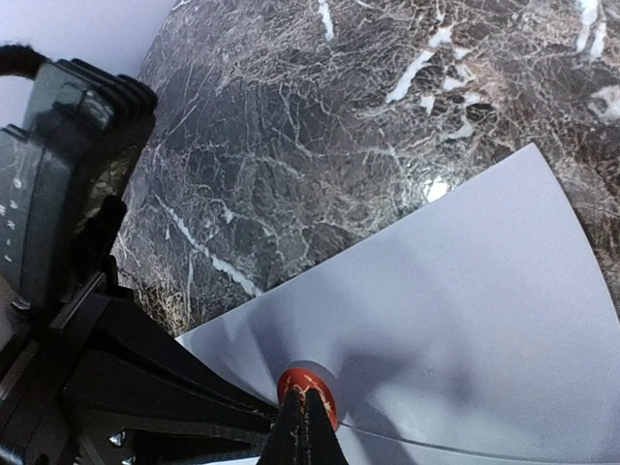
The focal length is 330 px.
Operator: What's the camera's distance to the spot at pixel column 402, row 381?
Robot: 0.091 meters
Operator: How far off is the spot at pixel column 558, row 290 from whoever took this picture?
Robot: 0.067 meters
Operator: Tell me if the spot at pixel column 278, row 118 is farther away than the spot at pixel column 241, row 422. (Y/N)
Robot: Y
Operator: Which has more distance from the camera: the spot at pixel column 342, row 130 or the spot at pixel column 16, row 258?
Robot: the spot at pixel column 342, row 130
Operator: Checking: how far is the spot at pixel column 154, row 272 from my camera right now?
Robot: 0.218 meters
